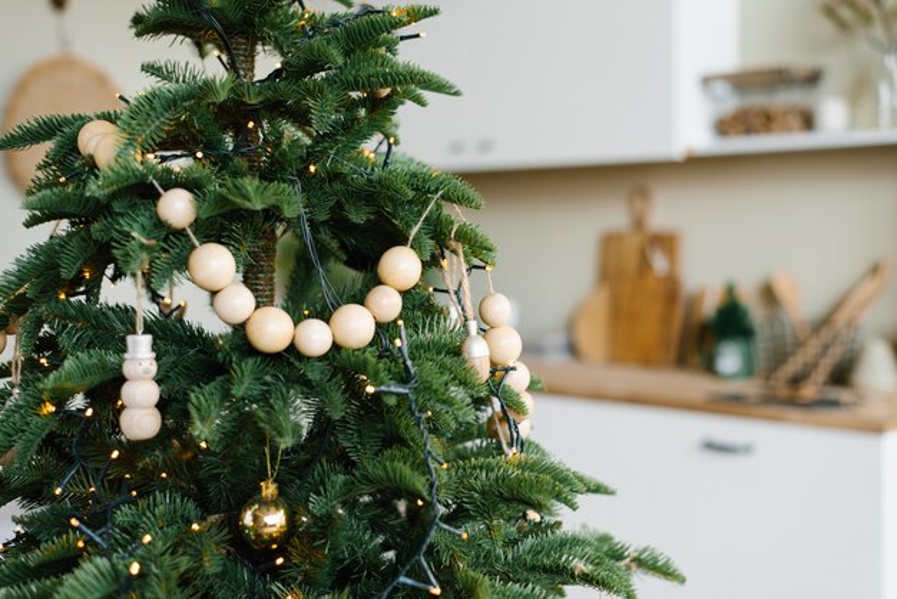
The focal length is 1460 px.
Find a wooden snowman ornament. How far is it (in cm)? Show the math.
Position in the image: (139, 390)
Opposite edges: (139, 336), (141, 440)
Size in the image = √((141 − 139)² + (440 − 336)²) = 104 px
Physical size ≈ 8.3 cm
Distance from the camera = focal length × physical size ÷ size in the image = 1460 × 8.3 ÷ 104 = 116.5 cm
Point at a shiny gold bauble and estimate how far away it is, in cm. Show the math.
Position in the image: (265, 519)
Opposite edges: (260, 548), (271, 480)
Size in the image = √((271 − 260)² + (548 − 480)²) = 69 px
Physical size ≈ 5.5 cm
Distance from the camera = focal length × physical size ÷ size in the image = 1460 × 5.5 ÷ 69 = 116.4 cm
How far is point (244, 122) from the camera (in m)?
1.30
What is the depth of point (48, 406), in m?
1.20
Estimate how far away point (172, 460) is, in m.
1.27
